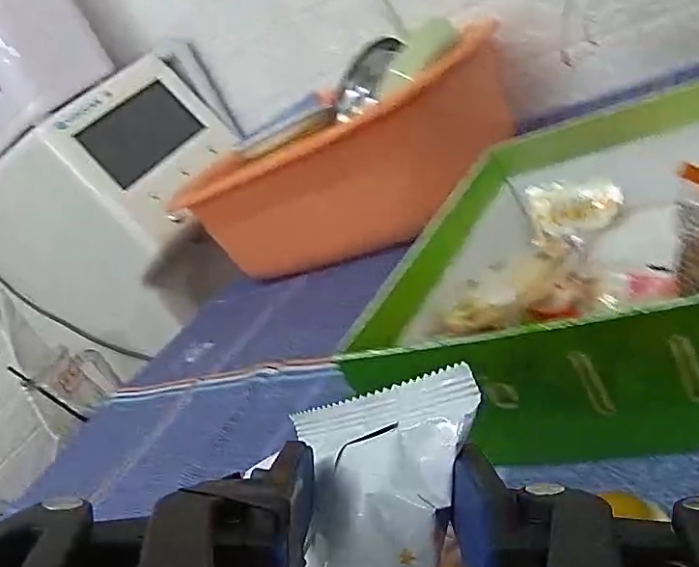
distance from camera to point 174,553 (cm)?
7.7 cm
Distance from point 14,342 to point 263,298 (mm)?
693 mm
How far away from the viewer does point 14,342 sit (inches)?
45.6 in
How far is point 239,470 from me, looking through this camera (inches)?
16.6 in
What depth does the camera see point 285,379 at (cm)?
49.5 cm
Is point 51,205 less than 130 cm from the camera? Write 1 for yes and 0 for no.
1
